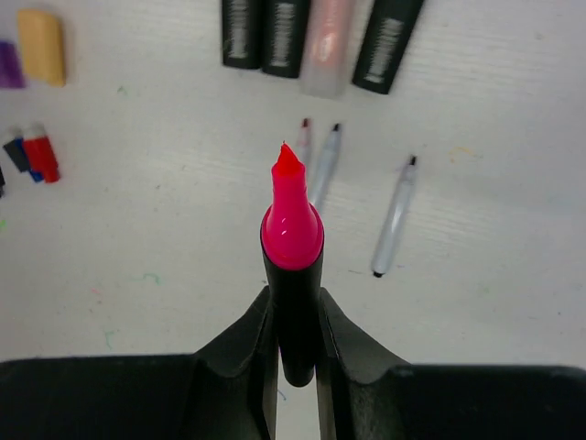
What depth does the camera see the point at column 494, row 311 at? about 25.8 cm
What depth does the camera see the point at column 197, row 144 at? about 24.7 cm
What depth does the camera see the point at column 398, row 37 at? about 19.4 cm
What depth does the camera see the point at column 87, row 261 at? about 29.9 cm
What depth does the camera see the point at column 168, row 60 at? about 23.0 cm
What depth does the camera see the point at column 236, row 215 at? about 26.2 cm
dist the point at column 289, row 251 to the point at column 236, row 215? about 17.5 cm
how far away is the point at column 289, row 251 from the camera in this shot about 9.3 cm
